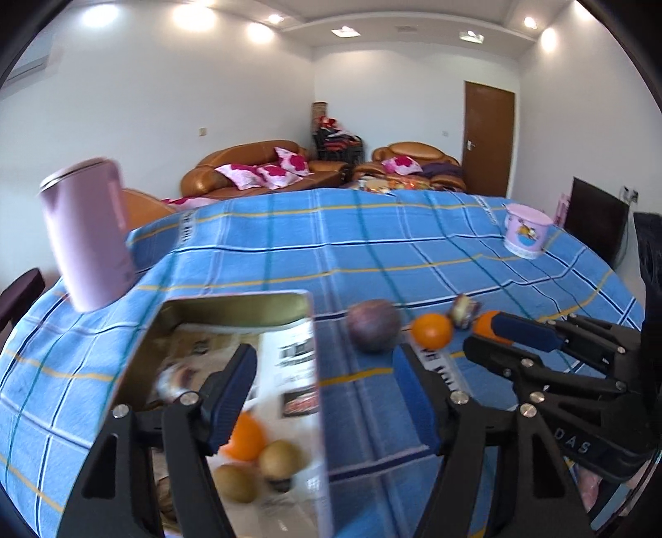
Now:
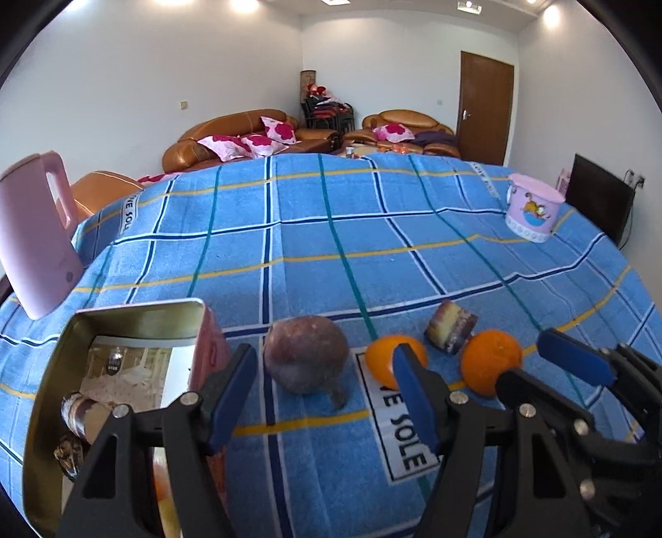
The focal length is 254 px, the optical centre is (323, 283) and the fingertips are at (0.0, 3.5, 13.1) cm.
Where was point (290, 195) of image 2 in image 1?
[335, 223]
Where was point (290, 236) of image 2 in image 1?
[340, 254]
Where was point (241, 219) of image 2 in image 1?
[294, 239]
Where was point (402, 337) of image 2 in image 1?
[435, 315]
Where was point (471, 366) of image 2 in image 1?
[481, 332]
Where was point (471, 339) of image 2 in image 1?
[478, 319]
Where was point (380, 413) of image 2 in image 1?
[425, 365]
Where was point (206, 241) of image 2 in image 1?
[267, 256]
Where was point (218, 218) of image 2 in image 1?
[275, 237]
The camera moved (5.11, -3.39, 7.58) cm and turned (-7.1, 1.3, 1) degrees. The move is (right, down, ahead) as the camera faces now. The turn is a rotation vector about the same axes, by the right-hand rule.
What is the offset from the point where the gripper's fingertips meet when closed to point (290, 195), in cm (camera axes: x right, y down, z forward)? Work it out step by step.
Match in image 1: (335, 223)
Lens distortion: small
Corrected for the turn = (335, 223) rotated by (7.1, -1.3, -1) degrees = (328, 188)
Parallax in x = 328 − 290 = 38 px
Pixels from centre = 328 − 323 = 5 px
Depth = (focal length × move right − pixels from centre × move ahead) ÷ parallax = (254 × 5.11 − 5 × 7.58) ÷ 38 = (1297.94 − 37.9) ÷ 38 = 1260.04 ÷ 38 = 33.2 cm
Right of the camera ≈ -4.5 cm
Down from the camera ≈ -12.1 cm
Offset = (right, down, depth) − fingertips = (-4.5, -12.1, 33.2) − (0.0, 3.5, 13.1) = (-4.5, -15.6, 20.1) cm
Between the fingers? no
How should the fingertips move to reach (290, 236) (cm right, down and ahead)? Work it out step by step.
Match in image 1: (340, 254)
Lens distortion: small
Corrected for the turn = (340, 254) rotated by (7.1, -1.3, -1) degrees = (334, 221)
Parallax in x = 334 − 290 = 44 px
Pixels from centre = 334 − 323 = 11 px
Depth = (focal length × move right − pixels from centre × move ahead) ÷ parallax = (254 × 5.11 − 11 × 7.58) ÷ 44 = (1297.94 − 83.38) ÷ 44 = 1214.56 ÷ 44 = 27.6 cm
Right of the camera ≈ -3.7 cm
Down from the camera ≈ -5.3 cm
Offset = (right, down, depth) − fingertips = (-3.7, -5.3, 27.6) − (0.0, 3.5, 13.1) = (-3.7, -8.8, 14.5) cm
Between the fingers? no
